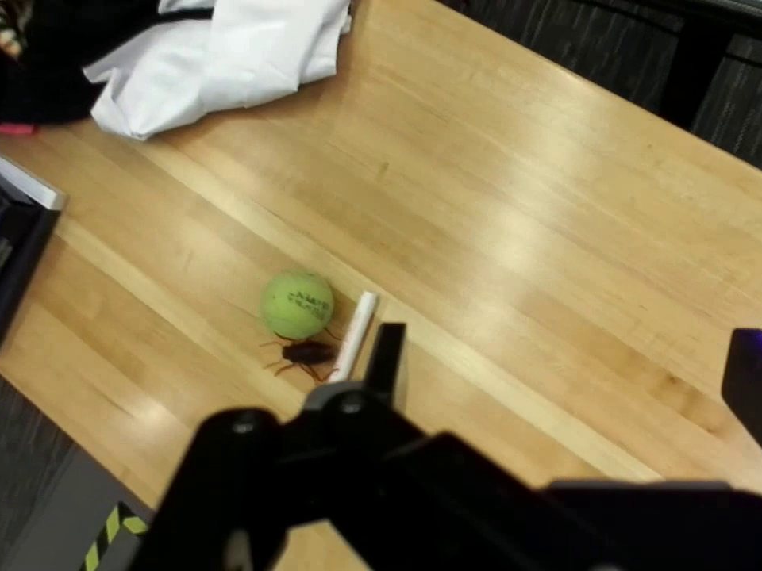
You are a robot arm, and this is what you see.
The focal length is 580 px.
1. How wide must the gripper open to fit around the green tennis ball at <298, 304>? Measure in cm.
About 6.2cm
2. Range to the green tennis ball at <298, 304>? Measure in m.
About 0.506m
